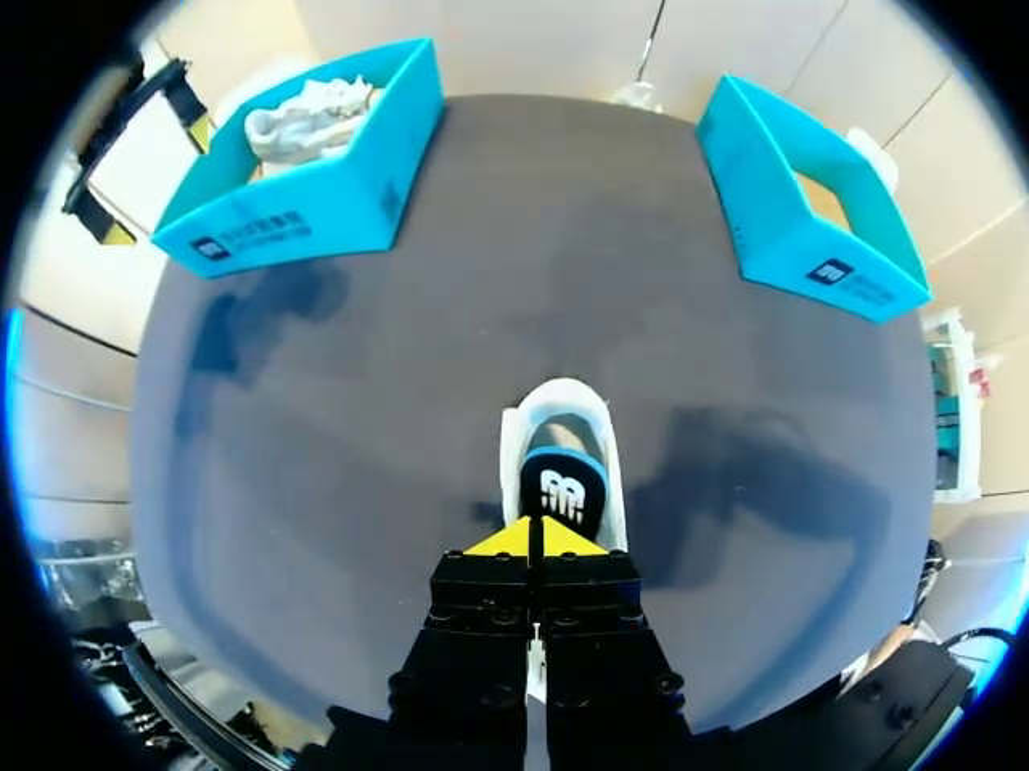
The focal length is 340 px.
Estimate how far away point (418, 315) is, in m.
0.311
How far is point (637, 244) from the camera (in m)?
0.338
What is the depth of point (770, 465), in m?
0.306
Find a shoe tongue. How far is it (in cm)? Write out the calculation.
Location: (563, 481)
Edge pixels: (521, 472), (604, 502)
Size in pixels = √((604 − 521)² + (502 − 472)²) = 88 px
Actual size ≈ 5.6 cm
Depth = focal length × actual size / size in pixels = 340 × 5.6 / 88 = 21.6 cm
